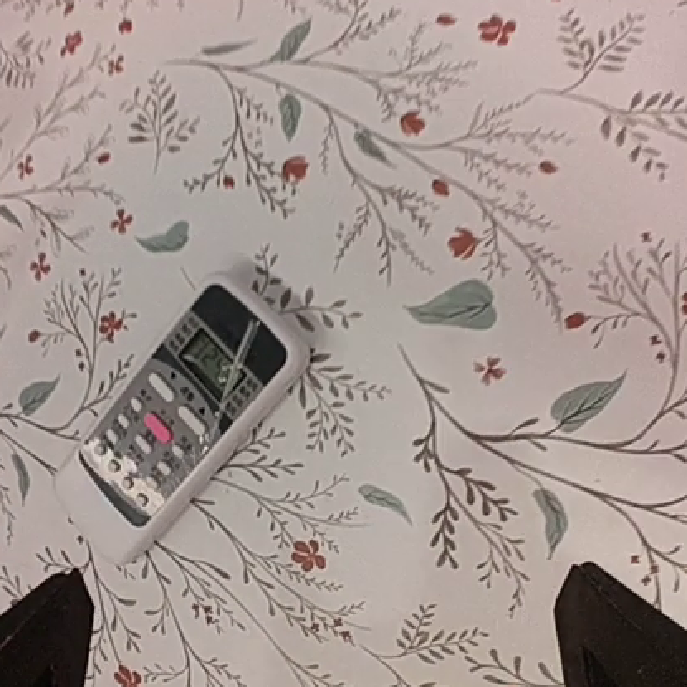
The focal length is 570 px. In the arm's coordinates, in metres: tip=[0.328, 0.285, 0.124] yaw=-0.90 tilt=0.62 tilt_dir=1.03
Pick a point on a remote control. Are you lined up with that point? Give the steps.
Remote control: pixel (225, 361)
Where the gripper would land if lowered straight down: (397, 497)
Gap right in the picture: about -0.062 m
Gap up in the picture: about 0.054 m
Picture right, in the arm's axes = (cos(yaw), sin(yaw)) = (cos(-0.90), sin(-0.90)) = (0.622, -0.783)
Picture up, in the arm's axes = (-sin(yaw), cos(yaw)) = (0.783, 0.622)
Move = gap right * picture right + gap up * picture up = -0.062 * (0.622, -0.783) + 0.054 * (0.783, 0.622) = (0.004, 0.082) m
Target = tip + move = (0.328, 0.285) + (0.004, 0.082) = (0.332, 0.367) m
Distance to move = sqrt(0.004^2 + 0.082^2) = 0.082 m
Lined up (within 0.02 m)? 0.082 >= 0.02, so no
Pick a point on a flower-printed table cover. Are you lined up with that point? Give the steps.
Flower-printed table cover: pixel (520, 164)
Where the gripper would land if lowered straight down: (397, 497)
Gap right in the picture: about 0.055 m
Gap up in the picture: about 0.127 m
Picture right, in the arm's axes = (cos(yaw), sin(yaw)) = (cos(-0.90), sin(-0.90)) = (0.622, -0.783)
Picture up, in the arm's axes = (-sin(yaw), cos(yaw)) = (0.783, 0.622)
Move = gap right * picture right + gap up * picture up = 0.055 * (0.622, -0.783) + 0.127 * (0.783, 0.622) = (0.134, 0.036) m
Target = tip + move = (0.328, 0.285) + (0.134, 0.036) = (0.462, 0.321) m
Distance to move = sqrt(0.134^2 + 0.036^2) = 0.139 m
Lined up (within 0.02 m)? 0.139 >= 0.02, so no
